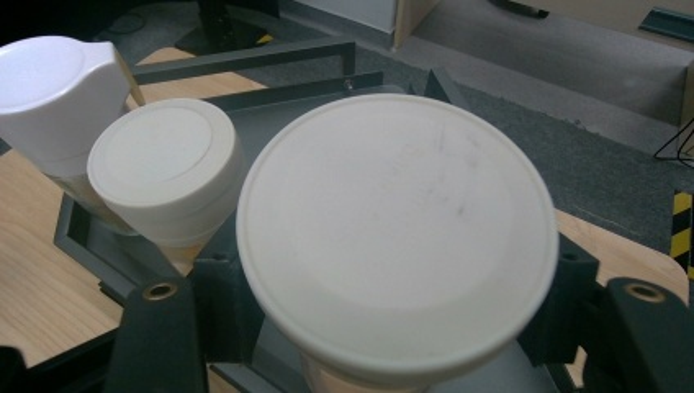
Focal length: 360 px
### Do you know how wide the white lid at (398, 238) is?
0.060 meters

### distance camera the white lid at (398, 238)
0.065 meters

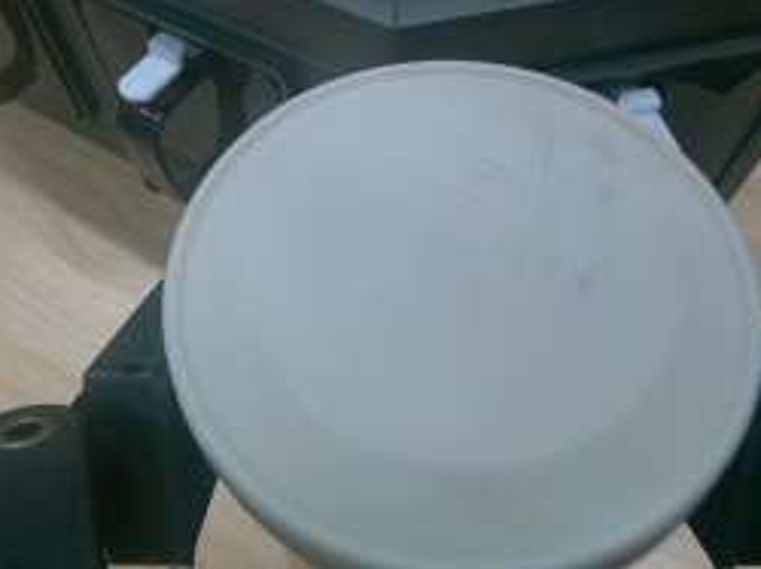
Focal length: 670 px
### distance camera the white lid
0.069 meters

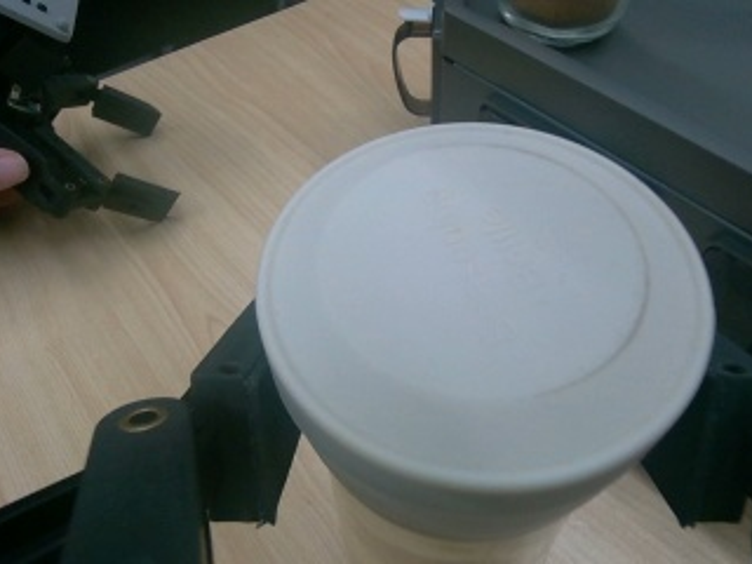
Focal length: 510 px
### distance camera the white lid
0.065 meters

